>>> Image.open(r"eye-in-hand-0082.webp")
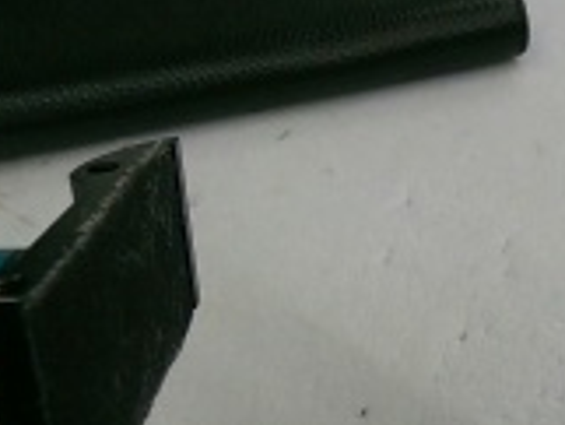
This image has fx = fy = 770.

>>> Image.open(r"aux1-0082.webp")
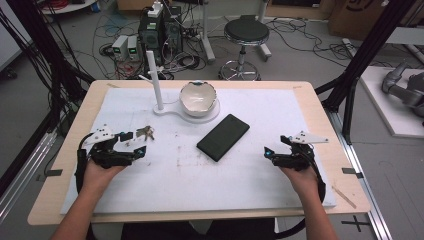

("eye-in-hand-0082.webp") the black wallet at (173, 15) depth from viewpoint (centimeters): 22.6
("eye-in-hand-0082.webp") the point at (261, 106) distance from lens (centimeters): 21.9
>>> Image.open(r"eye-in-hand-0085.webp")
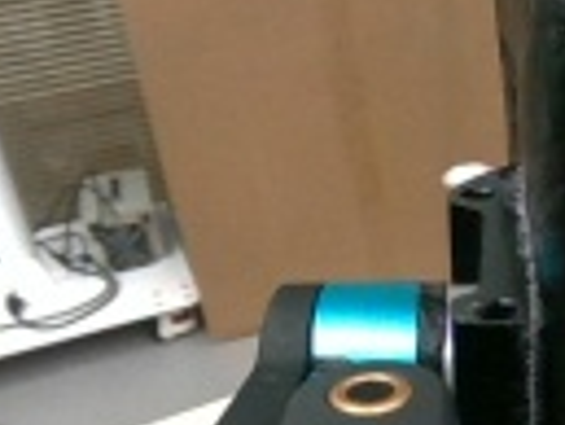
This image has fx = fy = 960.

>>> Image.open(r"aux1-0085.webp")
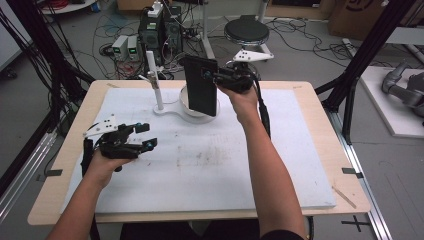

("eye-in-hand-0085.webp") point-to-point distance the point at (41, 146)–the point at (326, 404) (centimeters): 252.8
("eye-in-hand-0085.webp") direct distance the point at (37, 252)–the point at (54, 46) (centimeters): 52.0
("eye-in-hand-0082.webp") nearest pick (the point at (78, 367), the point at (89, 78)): point at (78, 367)
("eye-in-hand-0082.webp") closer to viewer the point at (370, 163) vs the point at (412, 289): point at (412, 289)
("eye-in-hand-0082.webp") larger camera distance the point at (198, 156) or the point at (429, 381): point at (198, 156)
